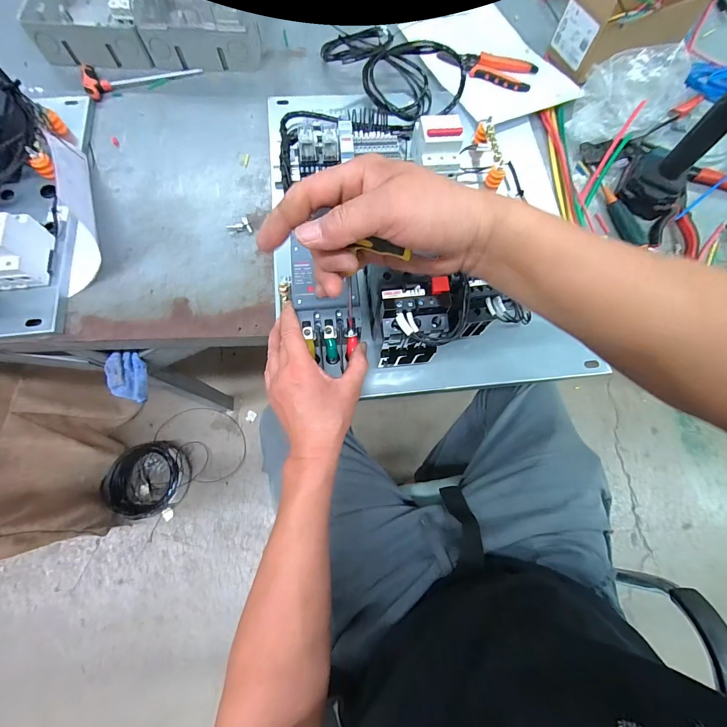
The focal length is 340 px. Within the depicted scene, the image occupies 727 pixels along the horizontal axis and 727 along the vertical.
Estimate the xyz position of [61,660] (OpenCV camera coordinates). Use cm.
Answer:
(-79.0, 77.6, 88.7)

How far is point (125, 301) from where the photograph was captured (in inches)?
17.88

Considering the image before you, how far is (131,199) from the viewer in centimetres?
50.3

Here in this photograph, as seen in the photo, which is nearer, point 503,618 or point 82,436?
point 503,618

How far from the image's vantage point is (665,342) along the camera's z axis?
225mm

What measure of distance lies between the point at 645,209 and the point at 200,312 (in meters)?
0.672

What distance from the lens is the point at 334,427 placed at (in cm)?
35.4

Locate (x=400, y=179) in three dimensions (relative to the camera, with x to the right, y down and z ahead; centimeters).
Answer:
(2.3, -11.1, 20.6)

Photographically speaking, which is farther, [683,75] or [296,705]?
[683,75]

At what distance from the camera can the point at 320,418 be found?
35.3 centimetres

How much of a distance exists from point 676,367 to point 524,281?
11.5cm

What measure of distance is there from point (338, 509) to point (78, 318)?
43.2cm

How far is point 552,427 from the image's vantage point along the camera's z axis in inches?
22.17

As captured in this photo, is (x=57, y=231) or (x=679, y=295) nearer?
(x=679, y=295)

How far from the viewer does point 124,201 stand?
19.75 inches

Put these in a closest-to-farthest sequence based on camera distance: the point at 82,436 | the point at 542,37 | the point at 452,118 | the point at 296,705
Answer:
the point at 296,705 → the point at 452,118 → the point at 542,37 → the point at 82,436

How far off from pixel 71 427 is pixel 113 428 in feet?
0.366

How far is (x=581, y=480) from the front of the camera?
1.678 feet

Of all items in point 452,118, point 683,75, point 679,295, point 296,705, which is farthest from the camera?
point 683,75

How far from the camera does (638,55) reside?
19.96 inches

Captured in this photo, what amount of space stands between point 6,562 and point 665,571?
67.99 inches

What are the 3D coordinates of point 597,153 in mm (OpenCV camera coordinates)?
(373, -335, 541)

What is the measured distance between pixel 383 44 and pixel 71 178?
0.491 m
